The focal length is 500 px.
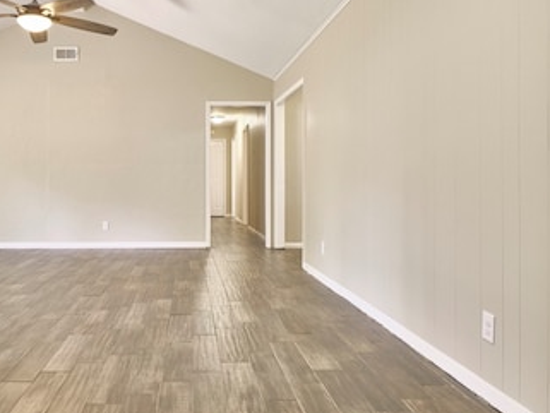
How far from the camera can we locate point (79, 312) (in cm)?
356

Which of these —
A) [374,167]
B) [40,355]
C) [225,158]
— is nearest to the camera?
[40,355]

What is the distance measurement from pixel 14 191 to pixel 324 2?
17.1ft

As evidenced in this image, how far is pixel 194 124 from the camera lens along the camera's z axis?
7327 mm

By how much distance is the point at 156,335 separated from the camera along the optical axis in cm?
311

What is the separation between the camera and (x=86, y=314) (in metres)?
3.52

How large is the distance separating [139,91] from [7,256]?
9.72 feet

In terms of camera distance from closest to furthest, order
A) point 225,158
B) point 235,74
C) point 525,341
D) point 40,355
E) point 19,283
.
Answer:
point 525,341
point 40,355
point 19,283
point 235,74
point 225,158

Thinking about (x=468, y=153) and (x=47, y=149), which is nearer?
(x=468, y=153)

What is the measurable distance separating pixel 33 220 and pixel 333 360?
5.64 m

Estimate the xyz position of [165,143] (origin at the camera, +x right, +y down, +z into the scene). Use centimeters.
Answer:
(-166, -95, 725)

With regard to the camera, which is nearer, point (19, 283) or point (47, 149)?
point (19, 283)

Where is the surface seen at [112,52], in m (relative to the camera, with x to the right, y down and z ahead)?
(-2.43, -2.29, 6.98)

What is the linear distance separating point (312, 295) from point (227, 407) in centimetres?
231

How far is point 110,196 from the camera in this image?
7.11m

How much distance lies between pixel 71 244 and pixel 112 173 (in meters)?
1.19

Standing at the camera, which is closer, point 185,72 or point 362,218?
point 362,218

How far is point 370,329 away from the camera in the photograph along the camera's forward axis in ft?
11.3

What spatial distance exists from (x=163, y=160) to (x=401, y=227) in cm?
477

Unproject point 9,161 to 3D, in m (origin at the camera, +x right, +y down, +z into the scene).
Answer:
(-3.95, -0.65, 6.83)

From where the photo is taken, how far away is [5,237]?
6.87m

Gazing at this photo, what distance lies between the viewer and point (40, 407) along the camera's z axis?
204 centimetres

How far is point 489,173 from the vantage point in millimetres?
2311
